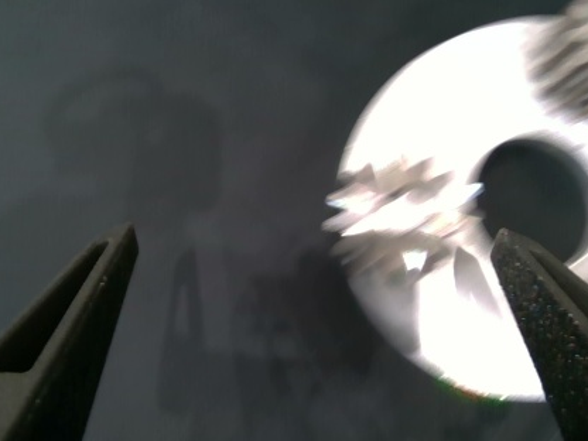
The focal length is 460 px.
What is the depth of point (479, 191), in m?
0.176
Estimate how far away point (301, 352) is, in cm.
17.8
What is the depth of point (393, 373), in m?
0.176
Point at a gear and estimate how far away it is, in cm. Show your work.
Pixel: (404, 207)
Edge pixels: (333, 207), (462, 229)
Size in the image = √((462 - 333)² + (229 - 207)²) = 131 px
True size ≈ 4.8 cm
Distance = focal length × true size / size in the image = 460 × 4.8 / 131 = 16.9 cm
